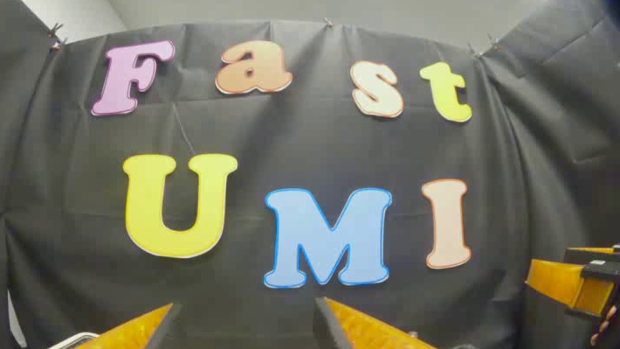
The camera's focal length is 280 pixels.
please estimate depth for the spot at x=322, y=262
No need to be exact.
78 centimetres
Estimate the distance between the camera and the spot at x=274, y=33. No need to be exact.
96 centimetres
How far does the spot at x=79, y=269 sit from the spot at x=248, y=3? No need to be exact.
255 centimetres
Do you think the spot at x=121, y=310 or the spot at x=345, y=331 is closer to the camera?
The spot at x=345, y=331
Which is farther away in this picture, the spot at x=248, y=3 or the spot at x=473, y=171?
The spot at x=248, y=3
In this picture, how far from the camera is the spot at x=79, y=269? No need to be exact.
60 centimetres
